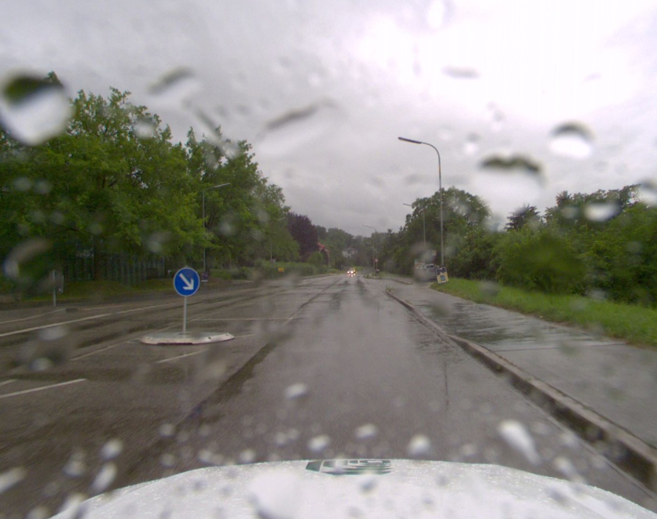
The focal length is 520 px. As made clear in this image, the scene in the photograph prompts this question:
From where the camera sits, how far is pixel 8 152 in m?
30.3

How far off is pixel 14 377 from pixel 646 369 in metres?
8.39

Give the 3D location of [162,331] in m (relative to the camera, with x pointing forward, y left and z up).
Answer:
(10.84, 3.43, -1.49)

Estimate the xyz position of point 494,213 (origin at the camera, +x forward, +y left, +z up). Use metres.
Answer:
(71.28, -23.09, 6.33)

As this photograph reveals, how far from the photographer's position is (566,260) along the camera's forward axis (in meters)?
27.1

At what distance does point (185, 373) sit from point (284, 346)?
2.61 metres

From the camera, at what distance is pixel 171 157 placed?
31632 millimetres

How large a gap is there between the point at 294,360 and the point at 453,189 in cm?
6816

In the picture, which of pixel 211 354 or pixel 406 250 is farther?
pixel 406 250

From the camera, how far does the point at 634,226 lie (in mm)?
26996

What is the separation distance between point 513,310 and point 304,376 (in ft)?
28.2

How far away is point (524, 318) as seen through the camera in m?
12.1

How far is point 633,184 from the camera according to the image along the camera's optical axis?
61.8 metres

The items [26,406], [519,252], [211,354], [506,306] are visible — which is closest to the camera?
[26,406]

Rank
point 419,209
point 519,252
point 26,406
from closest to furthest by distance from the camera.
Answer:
point 26,406 < point 519,252 < point 419,209

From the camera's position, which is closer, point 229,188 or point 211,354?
point 211,354

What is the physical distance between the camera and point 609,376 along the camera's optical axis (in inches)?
234

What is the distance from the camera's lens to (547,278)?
2811cm

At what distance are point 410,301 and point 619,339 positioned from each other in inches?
424

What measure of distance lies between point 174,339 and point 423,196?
65.8 metres

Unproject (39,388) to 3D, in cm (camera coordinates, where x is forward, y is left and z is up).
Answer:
(671, 368, -163)

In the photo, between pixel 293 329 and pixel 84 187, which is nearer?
pixel 293 329

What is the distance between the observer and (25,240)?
2752 cm
